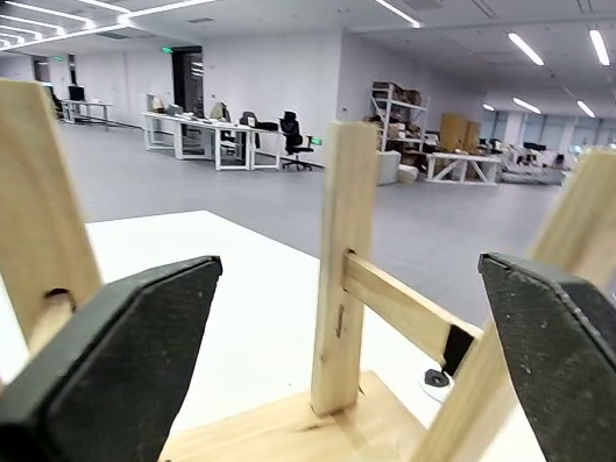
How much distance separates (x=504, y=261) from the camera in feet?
0.28

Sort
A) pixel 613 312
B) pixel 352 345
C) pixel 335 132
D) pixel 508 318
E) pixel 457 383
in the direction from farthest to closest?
1. pixel 352 345
2. pixel 335 132
3. pixel 457 383
4. pixel 508 318
5. pixel 613 312

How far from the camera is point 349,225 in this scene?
0.781 ft

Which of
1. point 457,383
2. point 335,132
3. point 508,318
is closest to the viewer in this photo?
point 508,318

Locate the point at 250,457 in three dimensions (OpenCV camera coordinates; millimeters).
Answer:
(-41, 163, 252)

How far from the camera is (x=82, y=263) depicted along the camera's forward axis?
17.2 centimetres

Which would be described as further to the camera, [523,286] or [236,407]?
[236,407]

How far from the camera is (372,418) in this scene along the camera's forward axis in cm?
29.0

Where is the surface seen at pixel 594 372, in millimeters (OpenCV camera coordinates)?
(46, 23, 52)

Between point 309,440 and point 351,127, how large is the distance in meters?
0.23

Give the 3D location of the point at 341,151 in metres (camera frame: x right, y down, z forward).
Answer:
(0.021, -0.049, 0.220)

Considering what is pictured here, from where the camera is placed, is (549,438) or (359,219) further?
(359,219)

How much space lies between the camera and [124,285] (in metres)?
0.07

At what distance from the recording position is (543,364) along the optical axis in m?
0.07

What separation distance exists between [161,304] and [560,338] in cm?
7.8

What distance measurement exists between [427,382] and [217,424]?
19.8cm

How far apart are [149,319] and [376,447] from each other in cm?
25.7

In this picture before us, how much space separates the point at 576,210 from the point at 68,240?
203mm

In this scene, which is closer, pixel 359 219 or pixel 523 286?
pixel 523 286

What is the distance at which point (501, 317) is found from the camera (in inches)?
3.37

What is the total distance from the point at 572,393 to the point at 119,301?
8.2cm

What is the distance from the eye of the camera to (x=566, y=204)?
0.11m

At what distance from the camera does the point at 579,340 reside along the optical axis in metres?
0.06
